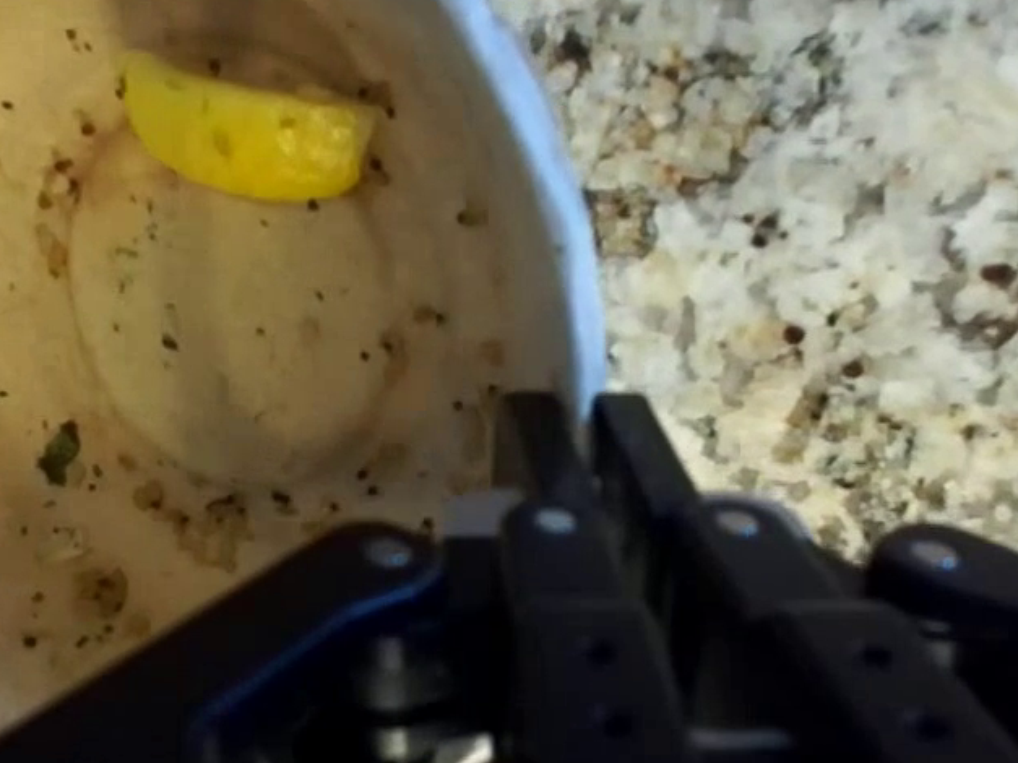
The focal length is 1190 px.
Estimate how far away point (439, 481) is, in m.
0.252
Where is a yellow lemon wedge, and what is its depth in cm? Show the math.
Location: (268, 145)
Endpoints: (125, 108), (362, 164)
Span in pixels = √((362 - 125)² + (164 - 108)²) = 244 px
Physical span ≈ 5.0 cm
Depth = focal length · physical span / span in pixels = 1190 · 5.0 / 244 = 24.4 cm
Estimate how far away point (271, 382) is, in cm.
27.8
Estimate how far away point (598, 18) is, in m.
0.244
